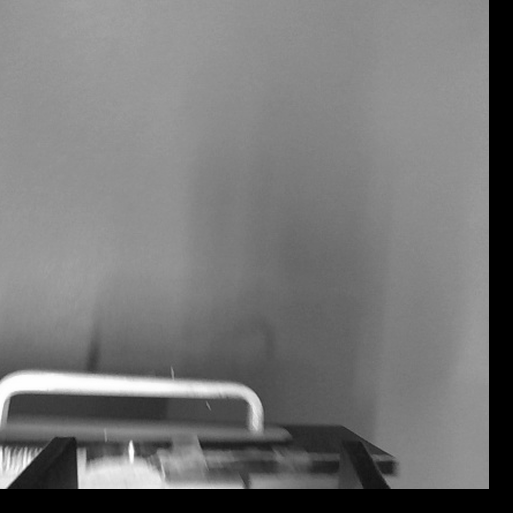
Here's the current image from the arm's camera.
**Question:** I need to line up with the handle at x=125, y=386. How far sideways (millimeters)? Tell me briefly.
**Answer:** Approximately 73 millimetres to the left.

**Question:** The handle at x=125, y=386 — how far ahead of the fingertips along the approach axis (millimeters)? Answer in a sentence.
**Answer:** The handle at x=125, y=386 is 163 millimetres ahead.

